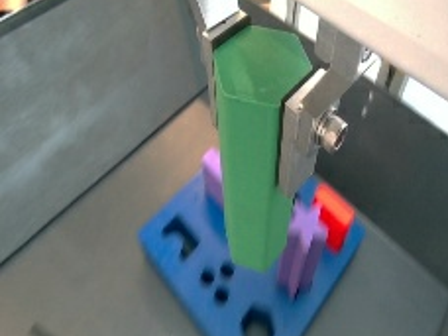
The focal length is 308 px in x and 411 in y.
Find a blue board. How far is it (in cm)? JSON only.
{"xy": [295, 335], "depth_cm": 37.0}
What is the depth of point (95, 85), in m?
0.514
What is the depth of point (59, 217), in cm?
49.1
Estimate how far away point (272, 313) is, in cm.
38.1
